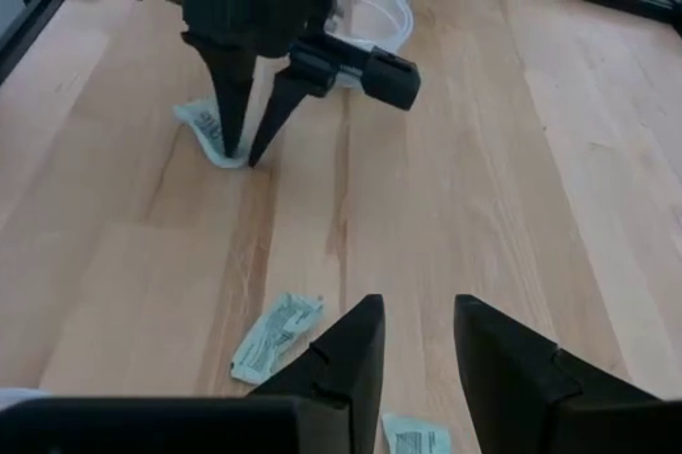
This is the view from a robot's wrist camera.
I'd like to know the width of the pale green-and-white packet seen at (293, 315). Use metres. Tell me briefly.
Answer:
Close to 0.023m.
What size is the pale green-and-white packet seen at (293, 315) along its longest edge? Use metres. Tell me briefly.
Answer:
0.056m, roughly.
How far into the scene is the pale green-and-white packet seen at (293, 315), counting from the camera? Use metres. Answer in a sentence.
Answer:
The camera is 0.230m from the pale green-and-white packet seen at (293, 315).
